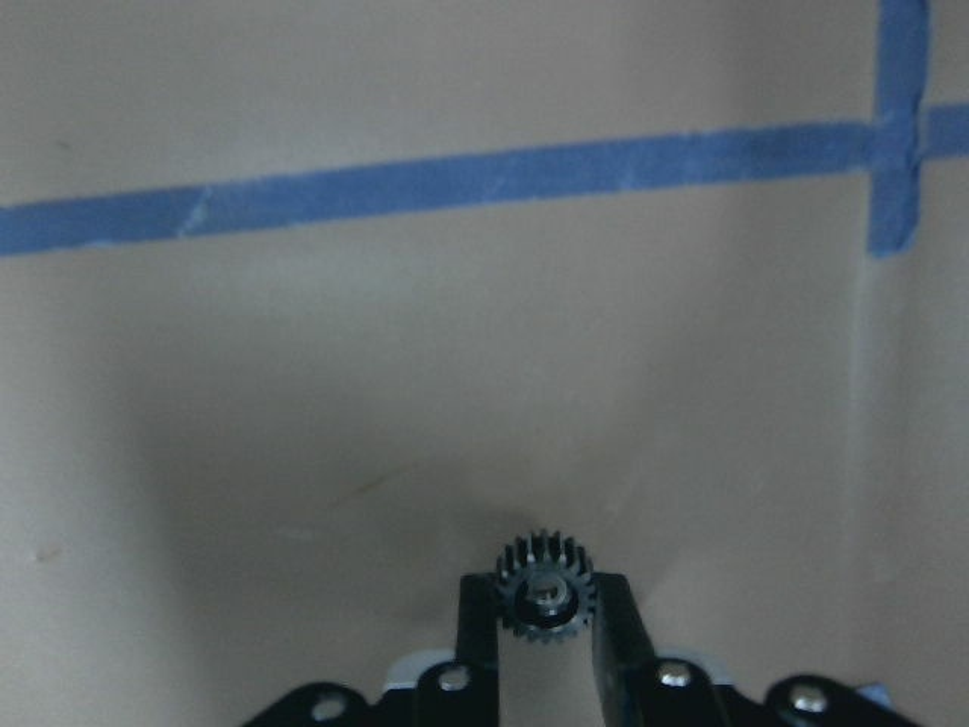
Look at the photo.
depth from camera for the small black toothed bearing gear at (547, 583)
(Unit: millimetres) It's about 145 millimetres away.
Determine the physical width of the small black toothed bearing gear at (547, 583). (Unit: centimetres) Roughly 2.0 centimetres.
